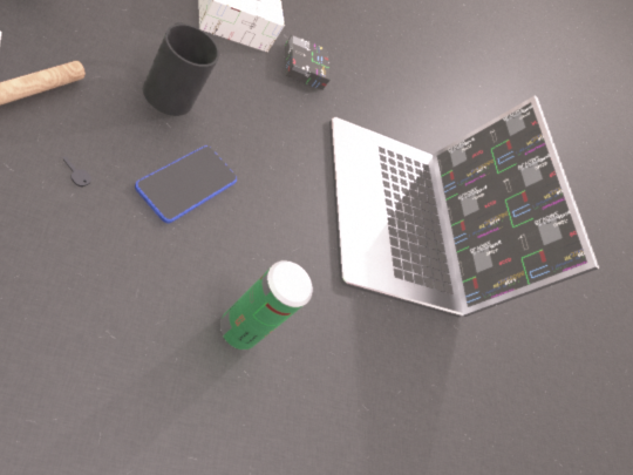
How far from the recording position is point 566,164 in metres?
1.383

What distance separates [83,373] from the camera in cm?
58.6

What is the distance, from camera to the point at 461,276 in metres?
0.950

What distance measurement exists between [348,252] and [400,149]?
286 mm

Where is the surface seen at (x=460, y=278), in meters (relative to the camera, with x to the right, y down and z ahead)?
(0.224, 0.064, 0.950)

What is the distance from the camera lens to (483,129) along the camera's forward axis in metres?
1.037

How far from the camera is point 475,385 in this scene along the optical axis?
0.874 meters

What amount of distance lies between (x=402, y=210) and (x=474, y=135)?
0.669 ft

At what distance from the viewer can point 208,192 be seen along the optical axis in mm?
781

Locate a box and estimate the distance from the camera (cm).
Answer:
(306, 62), 101.9 cm

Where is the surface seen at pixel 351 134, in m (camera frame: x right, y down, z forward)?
(0.058, -0.176, 1.006)

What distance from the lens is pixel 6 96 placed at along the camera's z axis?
67.6 centimetres

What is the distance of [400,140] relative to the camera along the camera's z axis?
109.4 cm

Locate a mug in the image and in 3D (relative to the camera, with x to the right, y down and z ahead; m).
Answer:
(178, 75), at (-0.184, -0.216, 0.768)

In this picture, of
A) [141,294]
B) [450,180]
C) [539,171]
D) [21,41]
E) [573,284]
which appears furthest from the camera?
[573,284]

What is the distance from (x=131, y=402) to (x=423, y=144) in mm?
742

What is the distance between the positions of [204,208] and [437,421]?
0.419 m

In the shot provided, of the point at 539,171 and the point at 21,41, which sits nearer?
the point at 21,41
